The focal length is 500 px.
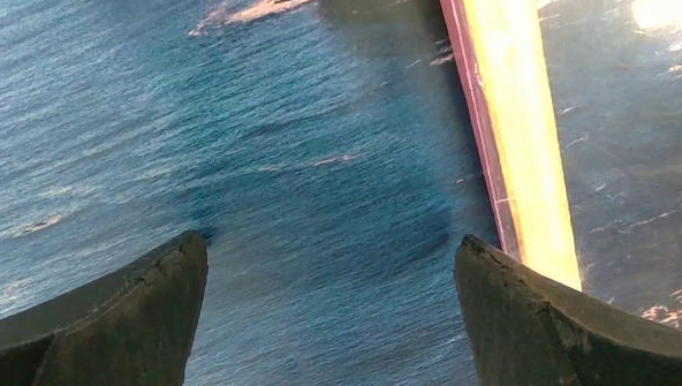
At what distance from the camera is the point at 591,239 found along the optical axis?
165mm

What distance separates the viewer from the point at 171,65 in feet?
0.42

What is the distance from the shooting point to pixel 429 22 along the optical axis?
0.13 metres

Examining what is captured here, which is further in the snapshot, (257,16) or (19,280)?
(19,280)

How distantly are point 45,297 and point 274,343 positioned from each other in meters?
0.08

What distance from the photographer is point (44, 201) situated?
0.465 ft

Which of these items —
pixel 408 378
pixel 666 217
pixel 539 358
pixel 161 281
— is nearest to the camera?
pixel 539 358

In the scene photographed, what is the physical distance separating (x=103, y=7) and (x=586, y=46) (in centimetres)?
12.5

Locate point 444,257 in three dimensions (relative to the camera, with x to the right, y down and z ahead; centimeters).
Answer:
(3.4, 2.1, 16.3)

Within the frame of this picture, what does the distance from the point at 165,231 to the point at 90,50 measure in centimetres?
5.5

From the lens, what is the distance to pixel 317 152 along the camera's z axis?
0.467 ft

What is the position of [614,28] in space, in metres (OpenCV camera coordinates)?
(0.073, -0.044, 0.132)

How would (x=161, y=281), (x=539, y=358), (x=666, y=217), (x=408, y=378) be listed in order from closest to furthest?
(x=539, y=358) < (x=161, y=281) < (x=666, y=217) < (x=408, y=378)

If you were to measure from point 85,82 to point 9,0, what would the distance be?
0.02 metres

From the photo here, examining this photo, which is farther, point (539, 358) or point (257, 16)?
point (257, 16)

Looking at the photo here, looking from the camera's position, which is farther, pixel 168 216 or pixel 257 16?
pixel 168 216

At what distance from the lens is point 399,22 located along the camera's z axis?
0.13 meters

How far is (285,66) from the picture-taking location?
13.0cm

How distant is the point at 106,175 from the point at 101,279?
0.05 metres

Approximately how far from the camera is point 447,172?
0.15 metres

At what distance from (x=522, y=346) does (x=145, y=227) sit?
10.9 centimetres

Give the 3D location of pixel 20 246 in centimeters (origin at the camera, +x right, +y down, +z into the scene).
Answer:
(-9.6, 1.6, 14.8)

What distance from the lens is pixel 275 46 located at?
12.7cm
